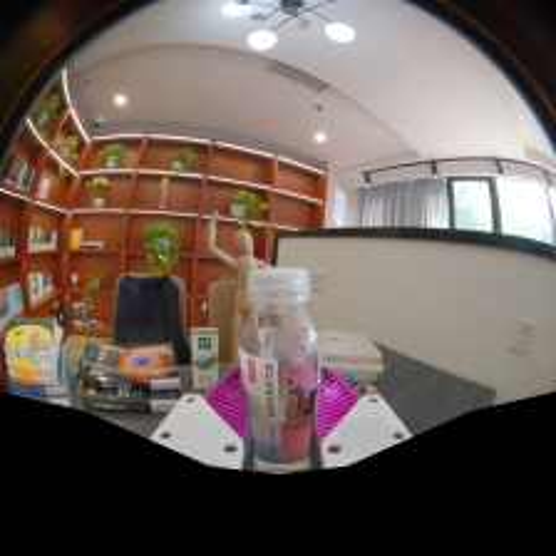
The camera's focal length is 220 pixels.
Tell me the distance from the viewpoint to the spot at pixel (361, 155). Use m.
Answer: The depth is 2.342 m.
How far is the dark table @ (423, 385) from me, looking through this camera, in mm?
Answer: Roughly 406 mm from the viewpoint.
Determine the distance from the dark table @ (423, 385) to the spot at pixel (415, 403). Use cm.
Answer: They're about 9.3 cm apart.
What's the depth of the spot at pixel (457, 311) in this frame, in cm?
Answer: Estimated at 45.9 cm.
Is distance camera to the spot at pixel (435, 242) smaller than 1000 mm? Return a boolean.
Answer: true
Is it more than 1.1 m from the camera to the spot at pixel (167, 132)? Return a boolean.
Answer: true
